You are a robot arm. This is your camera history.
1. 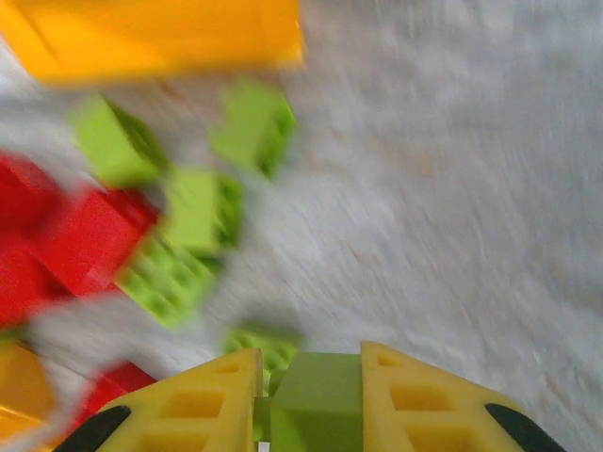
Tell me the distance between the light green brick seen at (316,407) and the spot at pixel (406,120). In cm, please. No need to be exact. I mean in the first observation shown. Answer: 13
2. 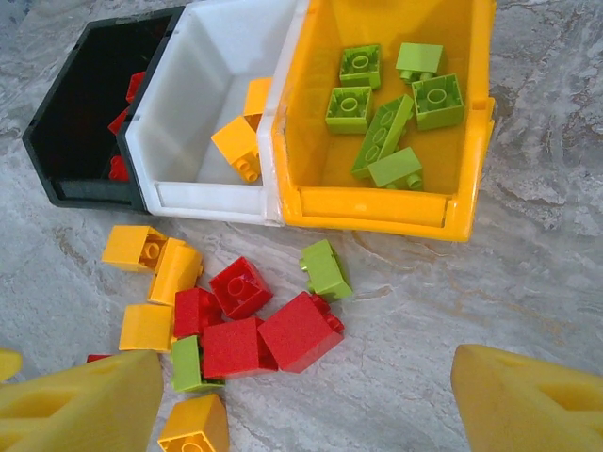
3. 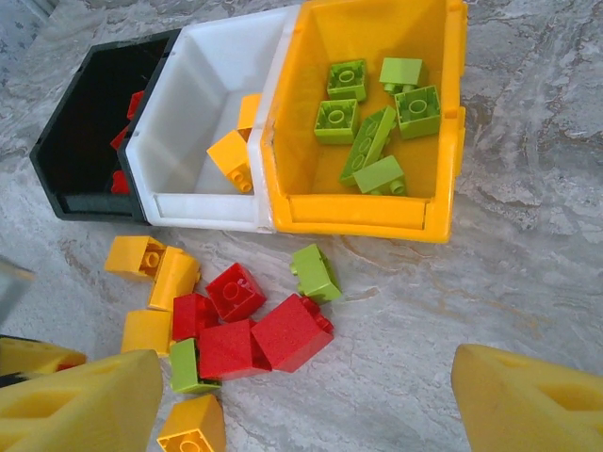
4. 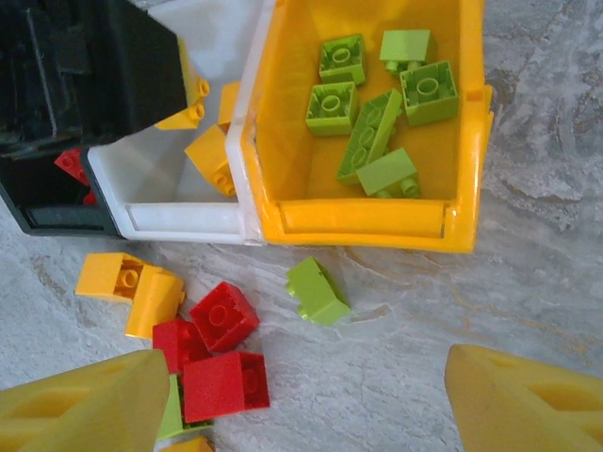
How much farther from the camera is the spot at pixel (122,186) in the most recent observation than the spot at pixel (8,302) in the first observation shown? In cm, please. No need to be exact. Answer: 11
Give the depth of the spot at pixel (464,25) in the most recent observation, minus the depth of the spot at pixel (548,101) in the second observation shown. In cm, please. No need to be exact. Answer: -8
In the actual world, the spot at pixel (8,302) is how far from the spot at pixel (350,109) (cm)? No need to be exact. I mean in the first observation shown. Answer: 17
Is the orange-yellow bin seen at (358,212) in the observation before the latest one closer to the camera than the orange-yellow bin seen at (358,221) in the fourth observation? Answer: Nope.
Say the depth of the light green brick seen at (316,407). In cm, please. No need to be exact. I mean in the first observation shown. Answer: 7
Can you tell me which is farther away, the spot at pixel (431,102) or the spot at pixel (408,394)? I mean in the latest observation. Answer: spot at pixel (431,102)
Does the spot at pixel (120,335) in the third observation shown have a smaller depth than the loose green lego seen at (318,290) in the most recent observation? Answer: Nope.
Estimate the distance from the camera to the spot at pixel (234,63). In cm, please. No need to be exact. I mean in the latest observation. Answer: 32
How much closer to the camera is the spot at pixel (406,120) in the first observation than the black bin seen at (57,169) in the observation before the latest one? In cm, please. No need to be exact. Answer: 19
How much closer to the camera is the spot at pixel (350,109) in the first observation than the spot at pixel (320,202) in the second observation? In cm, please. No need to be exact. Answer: 7
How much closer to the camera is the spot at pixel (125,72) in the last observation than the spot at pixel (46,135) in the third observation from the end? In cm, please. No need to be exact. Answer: 17
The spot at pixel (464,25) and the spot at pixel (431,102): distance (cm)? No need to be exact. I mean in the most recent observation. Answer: 5
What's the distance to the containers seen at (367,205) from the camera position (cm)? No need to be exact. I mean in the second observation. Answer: 23
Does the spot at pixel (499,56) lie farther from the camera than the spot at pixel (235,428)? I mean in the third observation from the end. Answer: Yep.
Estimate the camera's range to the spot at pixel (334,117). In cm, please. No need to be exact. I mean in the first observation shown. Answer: 17
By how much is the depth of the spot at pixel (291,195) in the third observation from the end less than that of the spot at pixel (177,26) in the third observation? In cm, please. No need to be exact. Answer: 26
